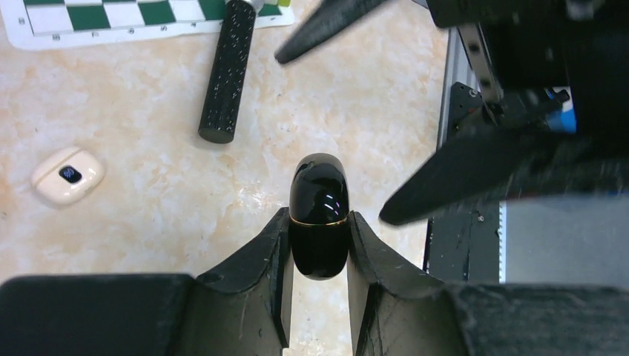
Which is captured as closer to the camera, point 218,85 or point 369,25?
point 218,85

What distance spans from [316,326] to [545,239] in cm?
39.7

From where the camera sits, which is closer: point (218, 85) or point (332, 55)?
point (218, 85)

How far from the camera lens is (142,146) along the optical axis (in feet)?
1.13

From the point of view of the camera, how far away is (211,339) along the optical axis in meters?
0.05

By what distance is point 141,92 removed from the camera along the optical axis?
1.194 feet

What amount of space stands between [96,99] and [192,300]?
1.289 feet

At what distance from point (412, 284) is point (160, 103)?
0.38 meters

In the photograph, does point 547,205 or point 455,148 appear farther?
point 547,205

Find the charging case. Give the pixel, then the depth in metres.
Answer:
(319,194), 0.113 metres

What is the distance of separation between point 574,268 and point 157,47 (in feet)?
2.24

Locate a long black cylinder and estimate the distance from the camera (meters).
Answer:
[224,70], 0.371 meters

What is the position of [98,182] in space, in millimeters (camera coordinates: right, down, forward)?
(-219, 4, 314)

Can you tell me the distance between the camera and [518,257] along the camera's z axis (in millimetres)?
470

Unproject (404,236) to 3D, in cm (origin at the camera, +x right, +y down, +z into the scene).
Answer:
(11.2, 7.7, 42.1)

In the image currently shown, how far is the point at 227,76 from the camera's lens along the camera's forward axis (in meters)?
0.37

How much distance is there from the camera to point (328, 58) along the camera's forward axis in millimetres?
475

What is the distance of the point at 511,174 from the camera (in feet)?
0.43

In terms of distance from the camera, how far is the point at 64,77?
0.34m
